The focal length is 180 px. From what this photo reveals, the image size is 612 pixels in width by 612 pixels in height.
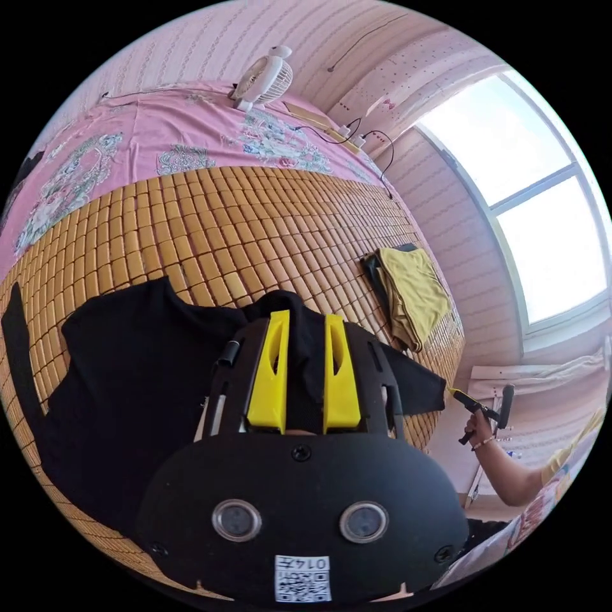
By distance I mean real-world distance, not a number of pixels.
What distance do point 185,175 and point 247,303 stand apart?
28.9cm

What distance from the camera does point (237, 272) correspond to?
248 millimetres

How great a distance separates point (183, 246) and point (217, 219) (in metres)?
0.074

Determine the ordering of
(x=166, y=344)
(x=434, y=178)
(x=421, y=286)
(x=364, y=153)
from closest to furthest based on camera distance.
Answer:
(x=166, y=344) → (x=421, y=286) → (x=364, y=153) → (x=434, y=178)

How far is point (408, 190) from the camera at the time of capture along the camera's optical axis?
1.077 m

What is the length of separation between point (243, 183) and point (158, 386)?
376 millimetres

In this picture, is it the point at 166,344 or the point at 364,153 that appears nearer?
the point at 166,344

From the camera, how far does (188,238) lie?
218 mm

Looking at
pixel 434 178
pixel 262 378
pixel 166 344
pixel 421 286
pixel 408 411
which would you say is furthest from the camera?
pixel 434 178

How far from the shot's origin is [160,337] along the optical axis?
165mm

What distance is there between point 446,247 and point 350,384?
1532mm

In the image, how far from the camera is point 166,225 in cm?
20.3

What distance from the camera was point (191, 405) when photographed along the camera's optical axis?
16.5 centimetres

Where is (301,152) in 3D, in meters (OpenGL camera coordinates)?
(-0.023, 0.513, -0.439)

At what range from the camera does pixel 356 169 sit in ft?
1.959

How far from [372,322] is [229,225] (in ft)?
1.078

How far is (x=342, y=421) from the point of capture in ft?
0.200

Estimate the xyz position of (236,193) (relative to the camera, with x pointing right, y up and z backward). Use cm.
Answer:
(-13.7, 22.4, -28.0)

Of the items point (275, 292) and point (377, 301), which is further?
point (377, 301)

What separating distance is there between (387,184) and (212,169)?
0.817 metres

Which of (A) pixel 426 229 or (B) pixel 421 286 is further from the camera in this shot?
(A) pixel 426 229

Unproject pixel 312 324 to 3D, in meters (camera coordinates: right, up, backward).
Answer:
(0.005, -0.018, -0.276)

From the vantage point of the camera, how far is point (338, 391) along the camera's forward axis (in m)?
0.072
